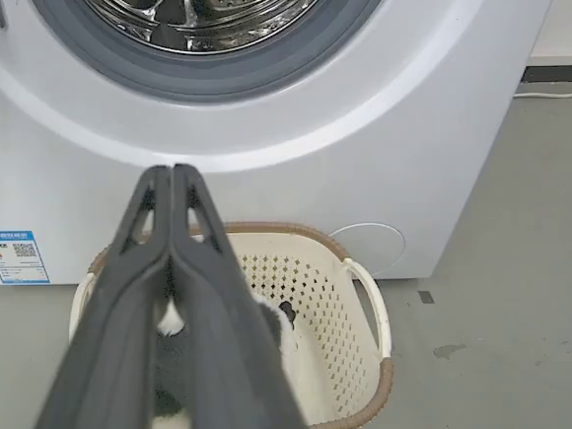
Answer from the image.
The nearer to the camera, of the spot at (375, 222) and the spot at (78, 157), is the spot at (78, 157).
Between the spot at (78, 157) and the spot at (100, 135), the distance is 3 centimeters.
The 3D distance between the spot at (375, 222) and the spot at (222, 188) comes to 20 centimeters.
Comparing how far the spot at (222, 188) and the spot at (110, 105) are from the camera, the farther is the spot at (222, 188).
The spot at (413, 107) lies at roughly 51 centimeters from the camera.
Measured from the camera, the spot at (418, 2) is 45 centimeters away.
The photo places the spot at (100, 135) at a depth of 48 centimeters.
